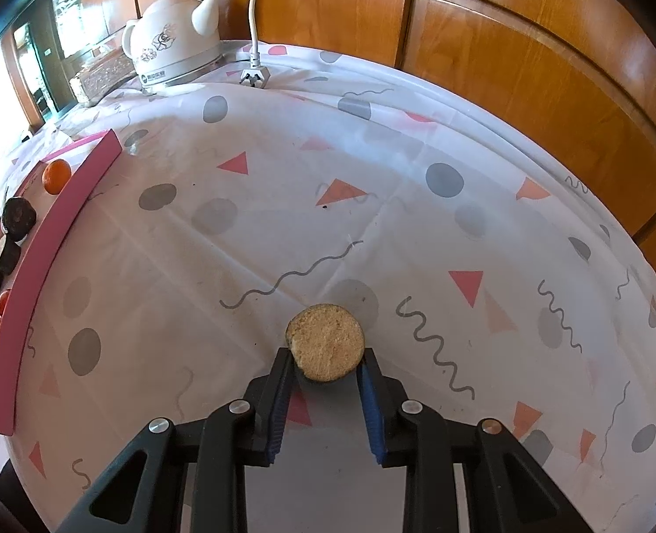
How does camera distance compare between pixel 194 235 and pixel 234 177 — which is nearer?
pixel 194 235

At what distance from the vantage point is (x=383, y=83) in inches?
10.32

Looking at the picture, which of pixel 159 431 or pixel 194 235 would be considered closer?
pixel 159 431

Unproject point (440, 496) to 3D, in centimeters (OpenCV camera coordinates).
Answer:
(2.6, 5.1, 4.0)

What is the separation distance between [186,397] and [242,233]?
100mm

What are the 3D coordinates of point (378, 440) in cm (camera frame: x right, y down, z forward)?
(1.5, 5.1, 6.7)

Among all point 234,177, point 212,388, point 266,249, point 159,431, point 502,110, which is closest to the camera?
point 159,431

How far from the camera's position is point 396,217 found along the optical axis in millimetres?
175

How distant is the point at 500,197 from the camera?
0.18 metres

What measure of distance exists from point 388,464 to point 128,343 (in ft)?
0.47

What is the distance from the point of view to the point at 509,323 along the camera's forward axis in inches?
5.60

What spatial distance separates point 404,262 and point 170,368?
0.477 feet

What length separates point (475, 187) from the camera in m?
0.18

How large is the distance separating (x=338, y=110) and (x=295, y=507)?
0.27 m

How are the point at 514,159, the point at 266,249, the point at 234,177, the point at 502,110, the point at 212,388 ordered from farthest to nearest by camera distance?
the point at 502,110 → the point at 514,159 → the point at 234,177 → the point at 266,249 → the point at 212,388

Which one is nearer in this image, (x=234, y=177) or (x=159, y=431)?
(x=159, y=431)

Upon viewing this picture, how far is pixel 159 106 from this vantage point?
232 mm

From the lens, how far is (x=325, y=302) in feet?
0.47

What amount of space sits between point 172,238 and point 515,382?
232 millimetres

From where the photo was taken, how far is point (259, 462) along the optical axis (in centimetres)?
6.0

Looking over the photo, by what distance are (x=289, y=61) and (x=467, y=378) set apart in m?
0.42

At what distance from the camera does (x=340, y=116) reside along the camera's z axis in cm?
20.4

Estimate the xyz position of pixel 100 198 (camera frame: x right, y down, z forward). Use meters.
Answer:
(-0.201, -0.065, 0.172)
